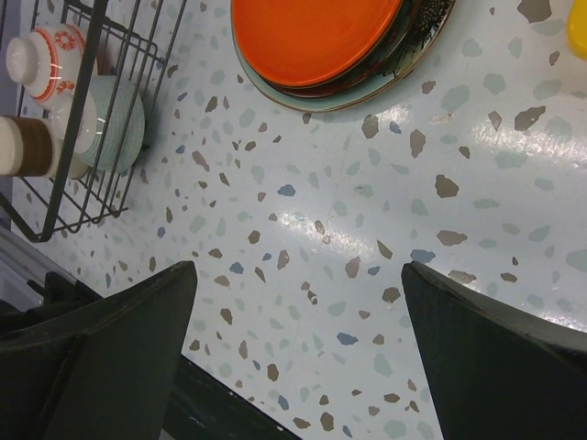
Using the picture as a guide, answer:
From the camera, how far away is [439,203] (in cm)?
27.4

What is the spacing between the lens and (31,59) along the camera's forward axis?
0.397m

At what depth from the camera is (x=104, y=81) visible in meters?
0.380

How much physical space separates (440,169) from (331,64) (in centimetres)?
11.1

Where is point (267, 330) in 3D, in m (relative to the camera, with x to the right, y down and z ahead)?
(-0.034, 0.107, 0.368)

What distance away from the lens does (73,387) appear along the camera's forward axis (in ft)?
0.232

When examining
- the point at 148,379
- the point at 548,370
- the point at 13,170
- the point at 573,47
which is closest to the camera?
the point at 548,370

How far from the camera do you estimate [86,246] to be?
1.710ft

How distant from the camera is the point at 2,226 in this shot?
2.135ft

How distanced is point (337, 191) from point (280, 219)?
6.5 centimetres

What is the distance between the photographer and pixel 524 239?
0.248m

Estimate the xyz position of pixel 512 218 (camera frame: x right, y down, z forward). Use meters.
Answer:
(0.148, -0.005, 0.251)

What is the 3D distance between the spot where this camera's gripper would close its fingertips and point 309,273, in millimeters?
190

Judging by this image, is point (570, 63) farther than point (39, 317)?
No

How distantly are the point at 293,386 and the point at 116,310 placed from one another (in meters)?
0.304

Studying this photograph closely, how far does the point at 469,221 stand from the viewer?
0.265 meters

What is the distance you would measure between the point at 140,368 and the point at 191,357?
0.362 meters

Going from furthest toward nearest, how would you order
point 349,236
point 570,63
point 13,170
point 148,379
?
point 13,170
point 349,236
point 570,63
point 148,379

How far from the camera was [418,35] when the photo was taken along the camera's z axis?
0.835 feet

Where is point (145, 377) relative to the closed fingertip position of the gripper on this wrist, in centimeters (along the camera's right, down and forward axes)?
(-4.3, 2.5, -4.7)

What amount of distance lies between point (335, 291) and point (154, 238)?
9.67 inches

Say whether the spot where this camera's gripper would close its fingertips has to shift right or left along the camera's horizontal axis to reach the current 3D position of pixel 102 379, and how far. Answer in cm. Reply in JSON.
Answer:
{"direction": "left", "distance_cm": 4.4}

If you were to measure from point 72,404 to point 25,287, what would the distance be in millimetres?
701

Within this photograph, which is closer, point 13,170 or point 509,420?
point 509,420

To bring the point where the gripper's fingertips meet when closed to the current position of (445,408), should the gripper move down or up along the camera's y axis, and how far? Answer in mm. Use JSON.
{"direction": "down", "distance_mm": 37}

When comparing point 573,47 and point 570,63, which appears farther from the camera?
point 570,63

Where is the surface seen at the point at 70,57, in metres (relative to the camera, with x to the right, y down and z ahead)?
(-0.265, -0.194, 0.410)
